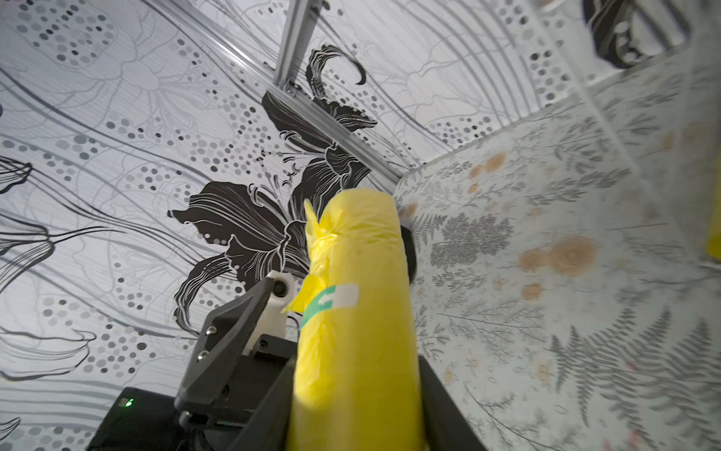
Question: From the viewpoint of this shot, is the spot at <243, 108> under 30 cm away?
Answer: No.

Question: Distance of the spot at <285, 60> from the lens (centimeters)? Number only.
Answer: 57.9

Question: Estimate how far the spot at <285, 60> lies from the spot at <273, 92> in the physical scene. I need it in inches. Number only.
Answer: 4.9

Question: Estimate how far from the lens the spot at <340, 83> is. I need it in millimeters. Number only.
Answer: 611

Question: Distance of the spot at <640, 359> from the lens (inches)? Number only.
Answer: 8.0

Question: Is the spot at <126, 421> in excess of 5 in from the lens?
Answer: Yes.

